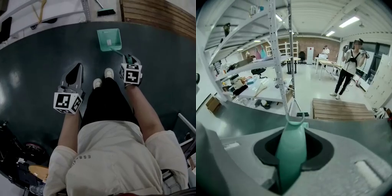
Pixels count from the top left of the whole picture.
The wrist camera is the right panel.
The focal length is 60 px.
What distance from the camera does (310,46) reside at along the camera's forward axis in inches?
149.41

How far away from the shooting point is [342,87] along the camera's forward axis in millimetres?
2042

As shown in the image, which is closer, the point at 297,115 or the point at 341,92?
the point at 297,115

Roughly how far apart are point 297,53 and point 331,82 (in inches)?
161.78

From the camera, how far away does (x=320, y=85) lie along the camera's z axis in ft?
6.863

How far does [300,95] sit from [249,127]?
1417mm

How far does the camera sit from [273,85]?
92.5 cm

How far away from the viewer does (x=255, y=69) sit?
219.9cm

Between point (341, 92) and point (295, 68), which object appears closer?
point (341, 92)

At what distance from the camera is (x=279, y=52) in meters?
0.354

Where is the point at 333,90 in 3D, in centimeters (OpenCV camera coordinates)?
(140.9, -25.8, 183.9)

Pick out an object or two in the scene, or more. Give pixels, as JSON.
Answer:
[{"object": "green handle", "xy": [291, 151]}]

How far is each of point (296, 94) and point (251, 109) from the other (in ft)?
4.044

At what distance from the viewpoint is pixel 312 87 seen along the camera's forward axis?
1983 millimetres

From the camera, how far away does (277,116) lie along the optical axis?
864 mm

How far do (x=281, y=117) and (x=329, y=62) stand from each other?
2.630 metres

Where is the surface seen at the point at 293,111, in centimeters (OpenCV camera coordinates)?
(-1.3, 29.8, 128.4)

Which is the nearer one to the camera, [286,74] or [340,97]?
[340,97]
